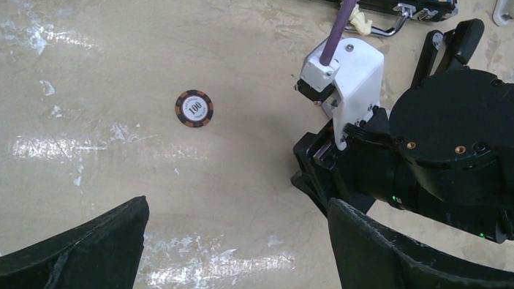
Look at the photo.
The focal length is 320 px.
1. How far to go forward till I'm level with the round brown-and-black poker chip near <195, 109> (metres)?
0.173
2. State the lateral offset of the round brown-and-black poker chip near <195, 109> with respect to the gripper tips. Measure in metres. Use signs: + is right.
-0.054
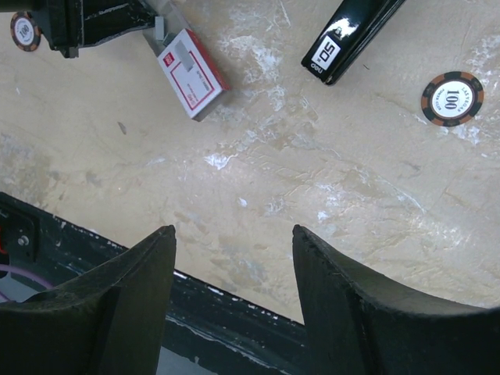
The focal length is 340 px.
3. How far to go forward till I'm level with the black stapler near <355, 35> (metres)?
0.145
4. State the lateral offset of the black stapler near <355, 35> with respect to the gripper tips. Measure in metres. Count right as positive.
+0.081
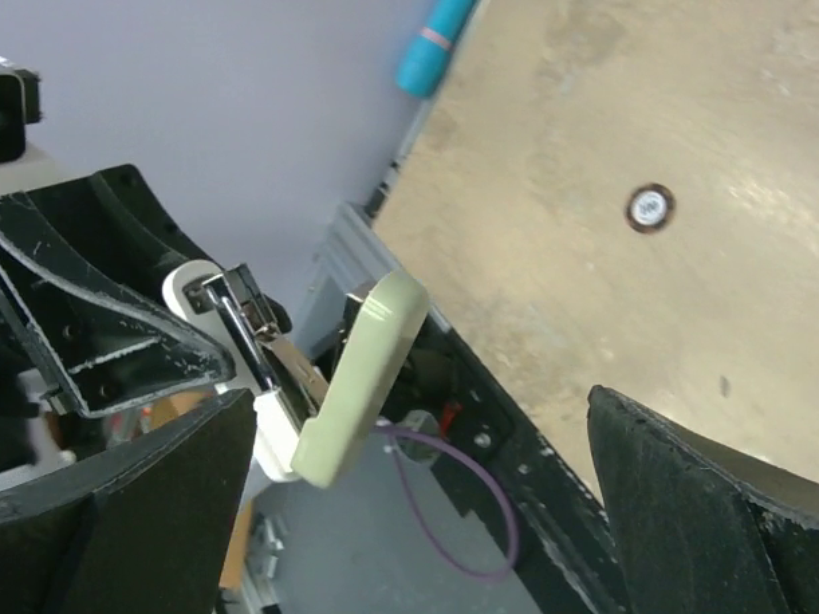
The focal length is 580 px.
5. How far to go forward till I'm level with the pale stapler near <365, 377> (metres)?
0.049
6. State the lateral offset of the pale stapler near <365, 377> with respect to the gripper tips. Measure in metres. Positive means right.
-0.019
